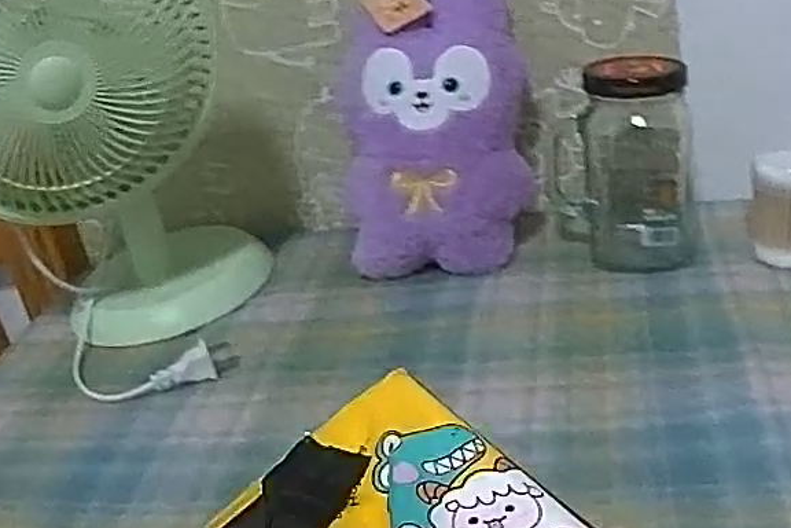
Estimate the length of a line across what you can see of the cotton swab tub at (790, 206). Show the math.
True span ≈ 8.3 cm
Edges: (786, 269), (790, 150)
Span in pixels = sqrt((790 - 786)^2 + (269 - 150)^2) = 119 px
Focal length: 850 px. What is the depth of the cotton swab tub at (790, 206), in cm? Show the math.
Distance = focal length * true span / span in pixels = 850 * 8.3 / 119 = 59.3 cm
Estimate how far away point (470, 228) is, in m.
0.591
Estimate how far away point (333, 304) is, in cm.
59.6
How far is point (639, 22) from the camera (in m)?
0.606
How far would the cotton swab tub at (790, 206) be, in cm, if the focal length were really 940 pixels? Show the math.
Distance = focal length * true span / span in pixels = 940 * 8.3 / 119 = 65.6 cm
